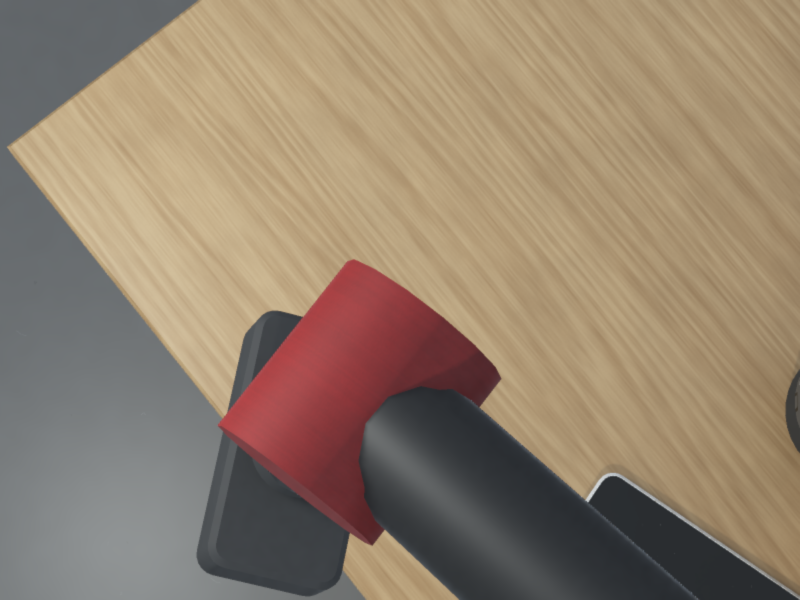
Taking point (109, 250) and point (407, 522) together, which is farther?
point (109, 250)

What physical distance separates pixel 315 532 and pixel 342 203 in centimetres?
53.5

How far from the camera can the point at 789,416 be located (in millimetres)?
1510

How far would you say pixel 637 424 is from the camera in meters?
1.52

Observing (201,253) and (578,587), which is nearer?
(578,587)

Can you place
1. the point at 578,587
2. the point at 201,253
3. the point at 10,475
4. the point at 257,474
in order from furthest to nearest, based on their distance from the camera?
1. the point at 10,475
2. the point at 201,253
3. the point at 257,474
4. the point at 578,587

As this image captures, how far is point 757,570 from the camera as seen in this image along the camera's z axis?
1500 millimetres

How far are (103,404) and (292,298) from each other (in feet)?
2.18

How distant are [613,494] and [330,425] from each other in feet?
2.08

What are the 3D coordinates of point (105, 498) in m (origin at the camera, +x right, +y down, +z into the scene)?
(-0.261, 0.176, 2.153)

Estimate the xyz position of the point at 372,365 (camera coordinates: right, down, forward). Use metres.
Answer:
(-0.010, 0.024, 0.903)

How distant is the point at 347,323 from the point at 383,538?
2.027 feet

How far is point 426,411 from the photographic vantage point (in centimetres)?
89.8

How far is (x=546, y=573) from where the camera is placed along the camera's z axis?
2.793 feet

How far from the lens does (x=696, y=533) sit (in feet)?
4.93

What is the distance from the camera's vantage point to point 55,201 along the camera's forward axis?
155.2 centimetres

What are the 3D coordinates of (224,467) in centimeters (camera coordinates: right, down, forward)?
(-7.5, 7.2, 104.1)

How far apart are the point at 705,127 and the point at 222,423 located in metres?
0.70

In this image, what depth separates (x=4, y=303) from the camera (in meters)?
2.19

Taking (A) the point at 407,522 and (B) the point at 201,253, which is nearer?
(A) the point at 407,522

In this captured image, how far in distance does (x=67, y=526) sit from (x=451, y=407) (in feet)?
4.25

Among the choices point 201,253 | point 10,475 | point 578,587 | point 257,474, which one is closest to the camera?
point 578,587

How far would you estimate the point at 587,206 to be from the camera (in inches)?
61.01
